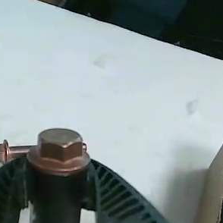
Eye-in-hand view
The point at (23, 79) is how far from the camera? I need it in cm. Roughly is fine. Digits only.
37
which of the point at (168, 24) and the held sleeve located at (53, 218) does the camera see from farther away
point at (168, 24)
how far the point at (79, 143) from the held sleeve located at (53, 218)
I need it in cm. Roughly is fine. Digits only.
3
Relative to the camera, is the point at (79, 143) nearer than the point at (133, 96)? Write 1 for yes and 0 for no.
1
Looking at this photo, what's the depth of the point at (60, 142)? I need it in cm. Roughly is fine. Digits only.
12
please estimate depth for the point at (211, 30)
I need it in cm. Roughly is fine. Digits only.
62
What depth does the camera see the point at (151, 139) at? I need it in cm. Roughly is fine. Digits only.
34
